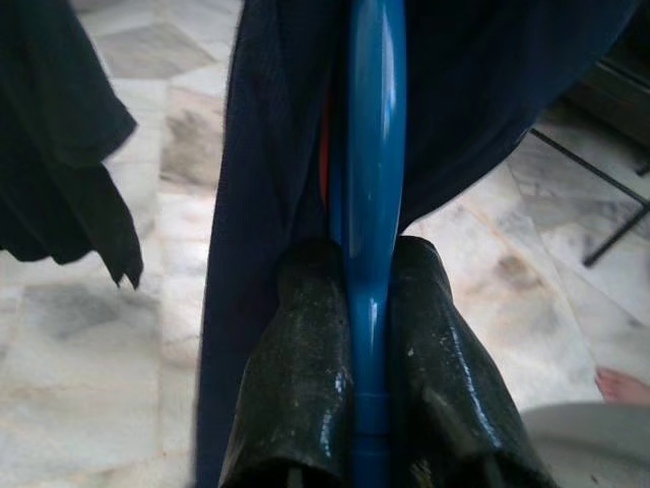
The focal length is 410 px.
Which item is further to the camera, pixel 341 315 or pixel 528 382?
pixel 528 382

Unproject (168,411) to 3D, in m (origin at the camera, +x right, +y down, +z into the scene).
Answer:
(-0.280, 0.293, 0.721)

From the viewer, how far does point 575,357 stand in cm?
90.1

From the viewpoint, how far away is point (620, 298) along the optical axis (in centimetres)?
98.9

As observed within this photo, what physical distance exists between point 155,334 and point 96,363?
0.110m

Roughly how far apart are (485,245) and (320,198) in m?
0.992

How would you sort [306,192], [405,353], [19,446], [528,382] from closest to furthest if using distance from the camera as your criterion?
[405,353]
[306,192]
[19,446]
[528,382]

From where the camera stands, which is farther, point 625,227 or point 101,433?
point 625,227

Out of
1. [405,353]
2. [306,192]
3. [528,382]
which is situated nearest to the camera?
[405,353]

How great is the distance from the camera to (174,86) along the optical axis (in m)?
1.105

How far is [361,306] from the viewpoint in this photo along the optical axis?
0.071m

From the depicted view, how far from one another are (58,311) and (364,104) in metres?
0.888

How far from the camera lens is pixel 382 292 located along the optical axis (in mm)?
72

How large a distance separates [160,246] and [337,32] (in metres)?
0.871

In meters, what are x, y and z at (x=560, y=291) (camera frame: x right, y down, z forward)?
(0.570, 0.106, 0.974)

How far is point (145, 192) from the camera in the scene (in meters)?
0.931

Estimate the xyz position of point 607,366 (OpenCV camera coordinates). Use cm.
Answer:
(63.5, 26.7, 90.2)

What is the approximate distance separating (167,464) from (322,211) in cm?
75.0

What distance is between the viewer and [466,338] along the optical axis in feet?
0.203

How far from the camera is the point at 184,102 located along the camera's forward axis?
1.082 metres

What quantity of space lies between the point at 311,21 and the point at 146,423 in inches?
30.93

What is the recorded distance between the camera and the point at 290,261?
0.081 meters

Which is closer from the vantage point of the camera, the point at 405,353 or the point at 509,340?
the point at 405,353
